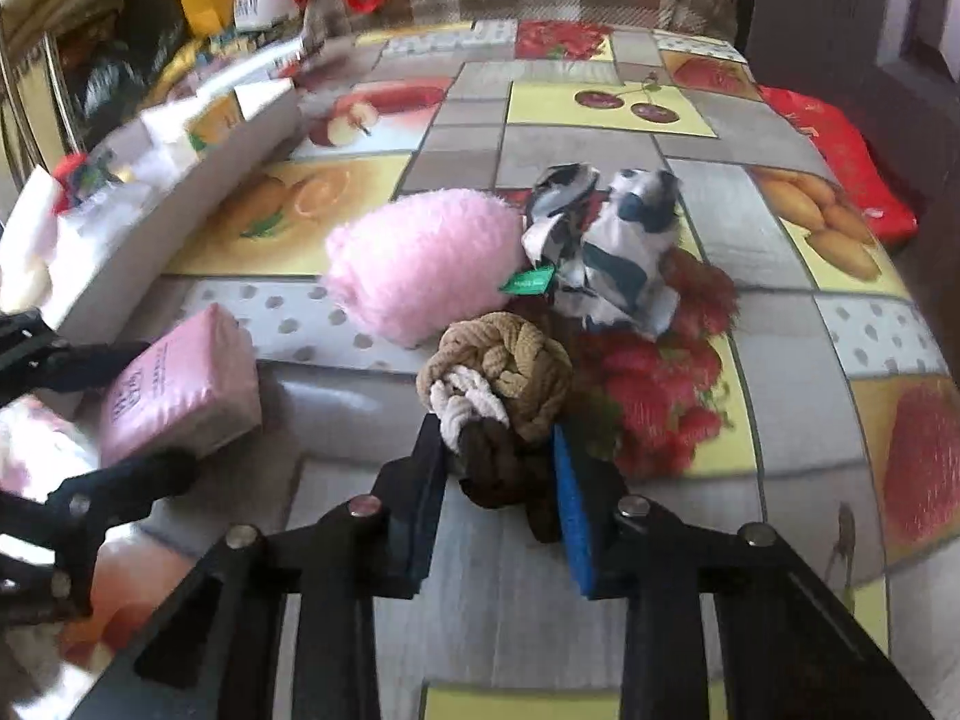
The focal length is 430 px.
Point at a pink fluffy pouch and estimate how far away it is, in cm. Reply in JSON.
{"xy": [421, 263], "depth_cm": 13.6}
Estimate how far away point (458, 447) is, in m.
0.11
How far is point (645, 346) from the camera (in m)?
0.15
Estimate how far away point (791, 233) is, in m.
0.19
